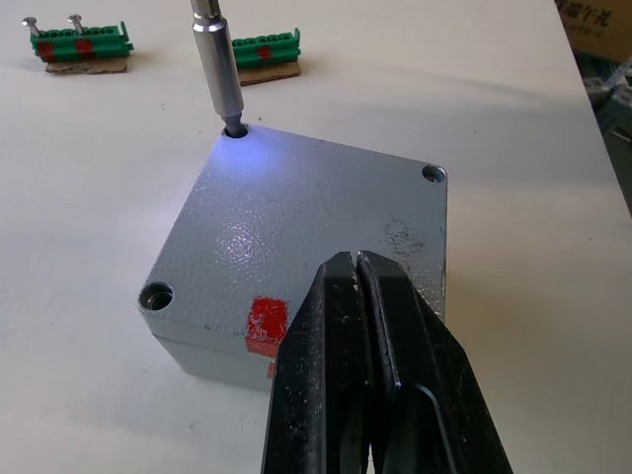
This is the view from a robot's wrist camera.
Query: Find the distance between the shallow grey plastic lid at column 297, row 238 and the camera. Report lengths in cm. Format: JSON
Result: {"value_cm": 10.8}
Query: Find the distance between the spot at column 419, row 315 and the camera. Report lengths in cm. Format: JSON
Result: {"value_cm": 7.0}
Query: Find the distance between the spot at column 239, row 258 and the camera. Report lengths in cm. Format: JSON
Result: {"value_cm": 10.3}
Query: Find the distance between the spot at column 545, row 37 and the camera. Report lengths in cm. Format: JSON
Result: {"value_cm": 29.1}
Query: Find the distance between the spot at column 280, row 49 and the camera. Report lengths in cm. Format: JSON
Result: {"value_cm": 22.2}
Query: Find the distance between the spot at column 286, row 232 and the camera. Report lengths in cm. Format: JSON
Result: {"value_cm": 10.9}
